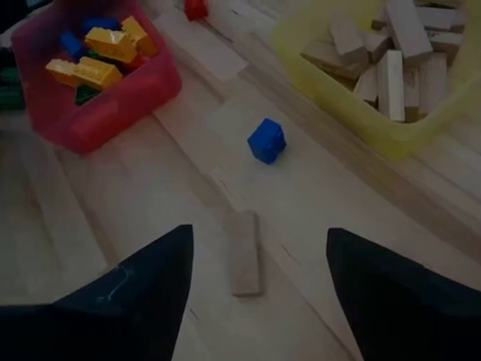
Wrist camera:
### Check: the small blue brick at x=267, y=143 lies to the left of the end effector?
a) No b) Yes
a)

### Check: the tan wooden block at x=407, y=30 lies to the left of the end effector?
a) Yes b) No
b)

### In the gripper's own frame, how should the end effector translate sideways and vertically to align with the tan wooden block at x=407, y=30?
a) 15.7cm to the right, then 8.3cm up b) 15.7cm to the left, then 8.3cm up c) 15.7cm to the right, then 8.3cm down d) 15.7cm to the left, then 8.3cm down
a)

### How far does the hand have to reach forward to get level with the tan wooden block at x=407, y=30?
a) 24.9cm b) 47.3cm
a)

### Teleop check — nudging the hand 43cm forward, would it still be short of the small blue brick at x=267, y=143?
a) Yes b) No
b)

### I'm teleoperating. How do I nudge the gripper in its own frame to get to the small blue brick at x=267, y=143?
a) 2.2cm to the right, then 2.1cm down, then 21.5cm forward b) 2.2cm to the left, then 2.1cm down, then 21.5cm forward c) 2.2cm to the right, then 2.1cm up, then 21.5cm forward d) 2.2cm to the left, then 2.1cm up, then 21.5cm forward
a)

